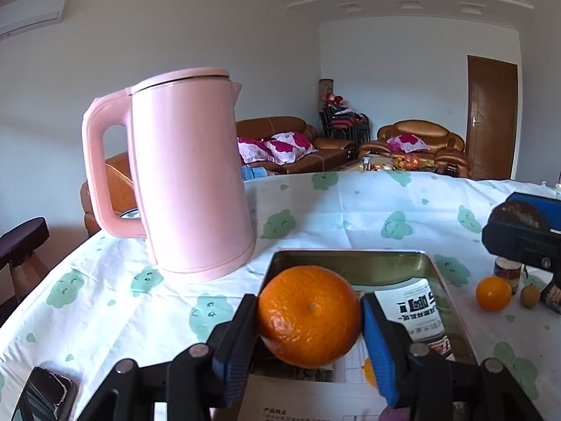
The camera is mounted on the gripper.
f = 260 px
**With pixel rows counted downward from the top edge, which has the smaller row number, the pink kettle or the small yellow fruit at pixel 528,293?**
the pink kettle

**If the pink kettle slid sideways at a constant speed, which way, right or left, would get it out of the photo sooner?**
left

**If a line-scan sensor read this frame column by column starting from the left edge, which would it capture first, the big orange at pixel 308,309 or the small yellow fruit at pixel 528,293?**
the big orange

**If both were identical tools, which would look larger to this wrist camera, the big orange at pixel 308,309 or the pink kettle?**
the big orange

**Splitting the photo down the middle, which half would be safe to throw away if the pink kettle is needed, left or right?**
right

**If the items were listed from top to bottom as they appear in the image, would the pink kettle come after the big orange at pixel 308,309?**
no

